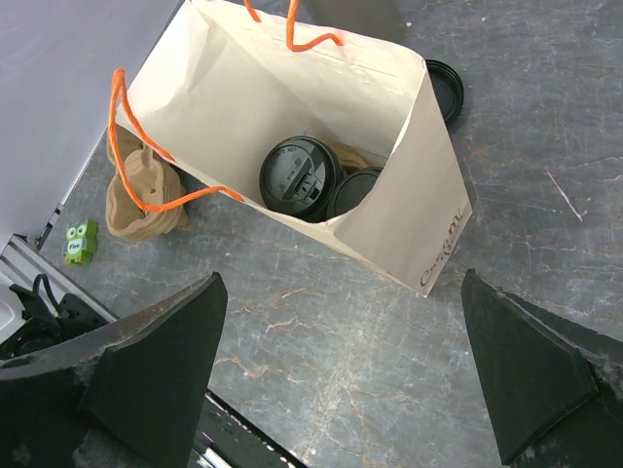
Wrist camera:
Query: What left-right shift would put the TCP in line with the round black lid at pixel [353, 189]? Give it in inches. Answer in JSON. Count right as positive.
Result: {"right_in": 0.3}
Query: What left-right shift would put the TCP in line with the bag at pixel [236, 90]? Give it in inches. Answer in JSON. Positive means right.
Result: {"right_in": -4.0}
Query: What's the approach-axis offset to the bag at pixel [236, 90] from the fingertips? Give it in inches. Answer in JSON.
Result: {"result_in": 10.6}
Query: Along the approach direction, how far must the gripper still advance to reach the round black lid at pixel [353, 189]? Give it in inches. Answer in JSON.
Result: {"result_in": 8.0}
